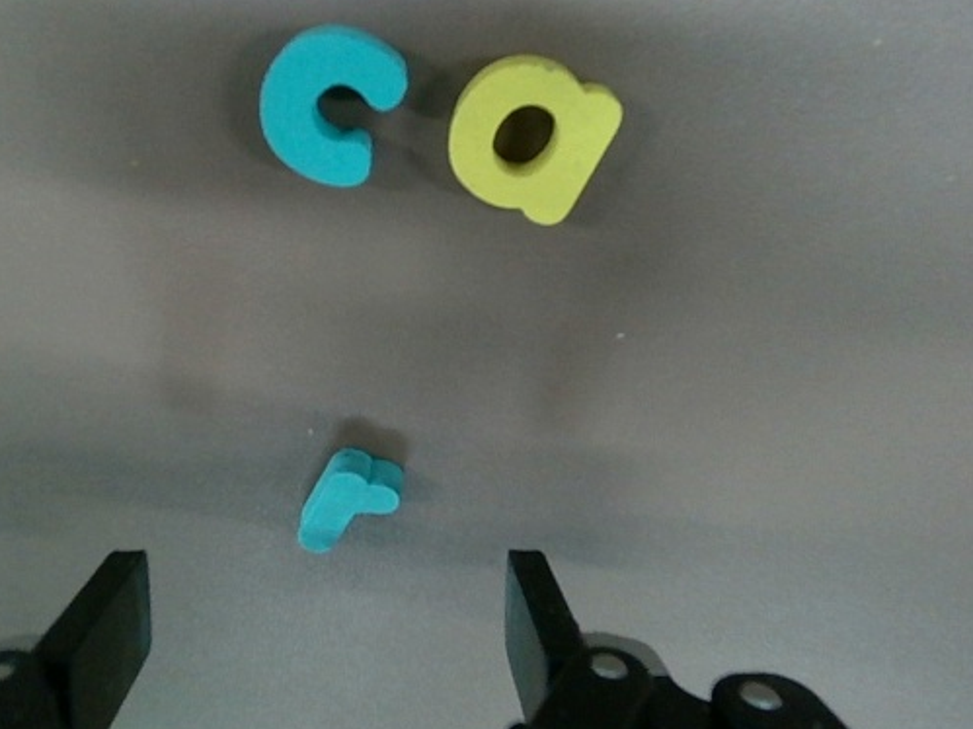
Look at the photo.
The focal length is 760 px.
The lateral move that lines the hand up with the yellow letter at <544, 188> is 3.9 cm right.
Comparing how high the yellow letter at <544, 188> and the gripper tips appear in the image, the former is higher.
